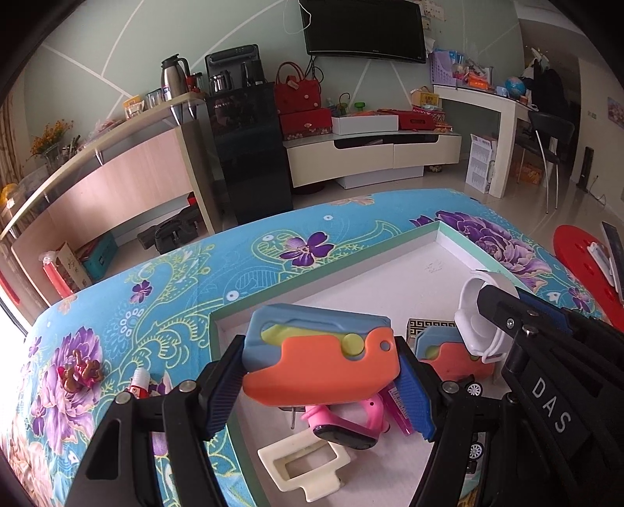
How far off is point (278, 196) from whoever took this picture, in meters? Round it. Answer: About 1.21 meters
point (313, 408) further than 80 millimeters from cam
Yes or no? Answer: Yes
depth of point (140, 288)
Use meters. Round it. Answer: About 0.28 meters
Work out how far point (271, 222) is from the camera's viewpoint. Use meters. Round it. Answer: About 0.36 meters
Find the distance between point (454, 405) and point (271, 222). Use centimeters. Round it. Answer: About 34 centimeters
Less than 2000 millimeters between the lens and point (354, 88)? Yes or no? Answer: Yes
